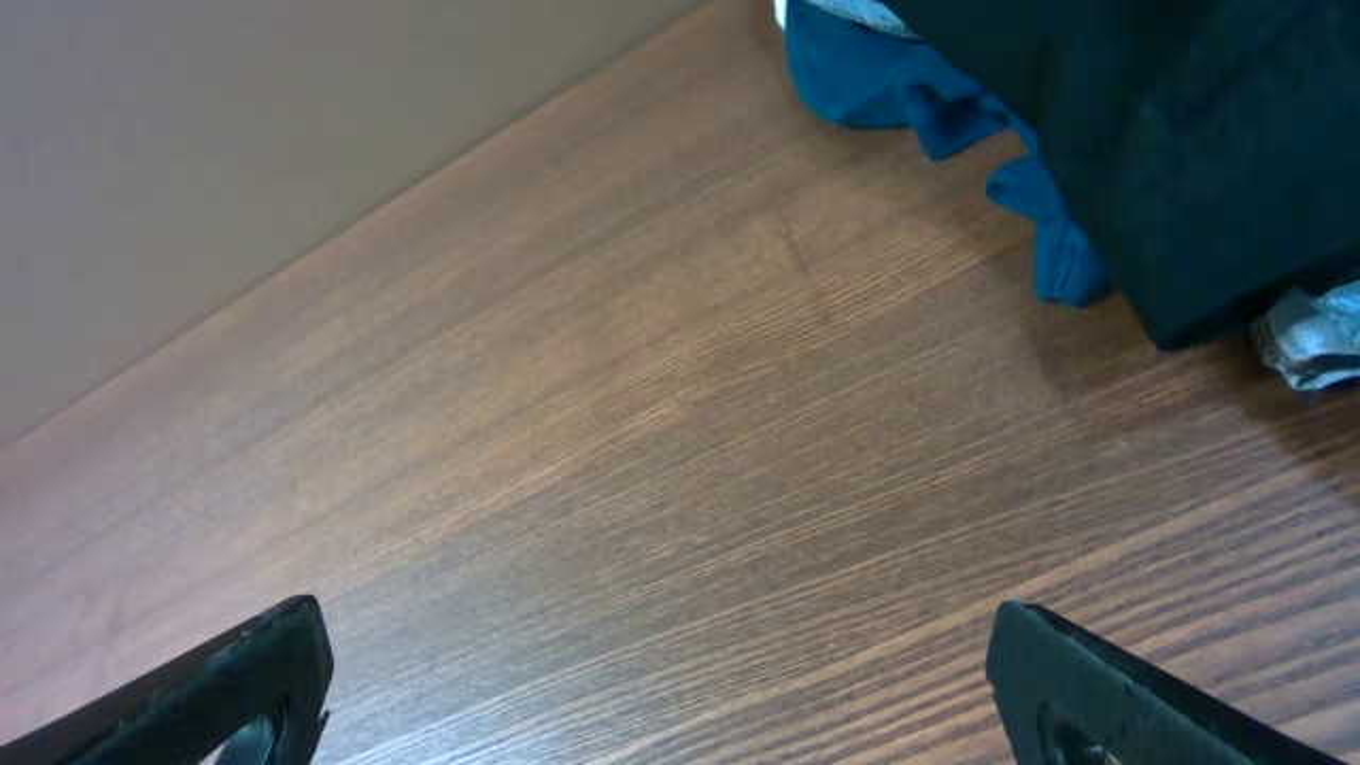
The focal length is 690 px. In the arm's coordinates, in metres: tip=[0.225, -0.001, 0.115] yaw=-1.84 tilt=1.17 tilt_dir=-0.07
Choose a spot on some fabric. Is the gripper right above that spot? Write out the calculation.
Fabric: at (1305, 330)
Going straight down, the gripper lands: below the image
Gap right in the image: about 0.136 m
Gap up in the image: about 0.091 m
Image right, in the arm's axes = (cos(yaw), sin(yaw)) = (cos(-1.84), sin(-1.84)) = (-0.266, -0.964)
Image up, in the arm's axes = (-sin(yaw), cos(yaw)) = (0.964, -0.266)
Move = gap right * image right + gap up * image up = 0.136 * (-0.266, -0.964) + 0.091 * (0.964, -0.266) = (0.052, -0.155) m
Goal = tip + move = (0.225, -0.001) + (0.052, -0.155) = (0.277, -0.156) m
Length of the move = sqrt(0.052^2 + (-0.155)^2) = 0.163 m
Lined up (within 0.02 m)? 0.163 >= 0.02, so no
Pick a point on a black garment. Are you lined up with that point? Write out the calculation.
Black garment: at (1186, 103)
Going straight down, the gripper lands: below the image
Gap right in the image: about 0.128 m
Gap up in the image: about 0.148 m
Image right, in the arm's axes = (cos(yaw), sin(yaw)) = (cos(-1.84), sin(-1.84)) = (-0.266, -0.964)
Image up, in the arm's axes = (-sin(yaw), cos(yaw)) = (0.964, -0.266)
Move = gap right * image right + gap up * image up = 0.128 * (-0.266, -0.964) + 0.148 * (0.964, -0.266) = (0.109, -0.163) m
Goal = tip + move = (0.225, -0.001) + (0.109, -0.163) = (0.334, -0.164) m
Length of the move = sqrt(0.109^2 + (-0.163)^2) = 0.196 m
Lined up (within 0.02 m)? 0.196 >= 0.02, so no
